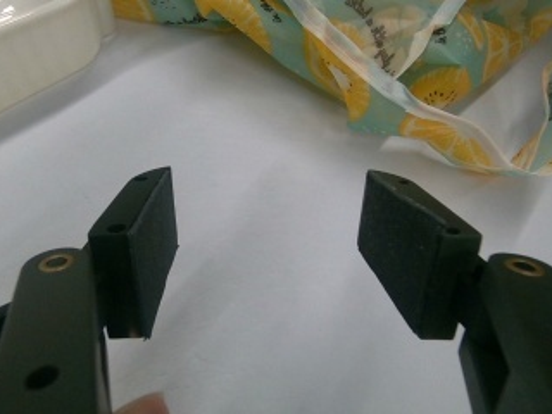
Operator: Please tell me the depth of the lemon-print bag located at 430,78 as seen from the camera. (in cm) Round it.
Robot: Roughly 19 cm.
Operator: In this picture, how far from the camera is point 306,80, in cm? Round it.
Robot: Roughly 20 cm.
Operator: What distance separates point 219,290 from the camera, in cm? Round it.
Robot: Roughly 14 cm.
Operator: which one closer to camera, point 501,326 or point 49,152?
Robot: Point 501,326.
